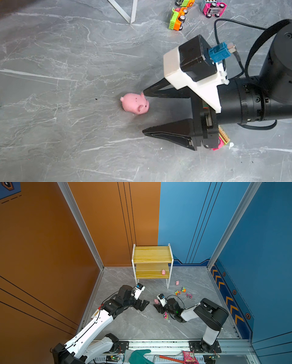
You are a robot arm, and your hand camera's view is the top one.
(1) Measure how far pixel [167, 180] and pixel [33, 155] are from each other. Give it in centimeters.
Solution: 20.3 cm.
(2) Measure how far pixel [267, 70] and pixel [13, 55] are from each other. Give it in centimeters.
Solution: 38.4 cm.
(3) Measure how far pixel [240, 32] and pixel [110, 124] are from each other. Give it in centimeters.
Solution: 36.3 cm.
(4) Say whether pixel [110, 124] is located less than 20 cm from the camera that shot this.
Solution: No.
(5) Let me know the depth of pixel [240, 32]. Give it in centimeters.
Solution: 45.5 cm.
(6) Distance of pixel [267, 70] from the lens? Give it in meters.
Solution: 0.201 m.
